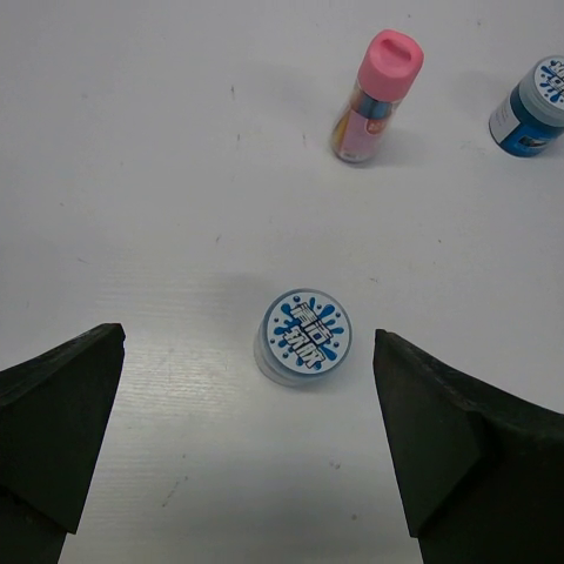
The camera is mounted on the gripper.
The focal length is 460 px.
true width of the pink plastic bottle:
1.5 in
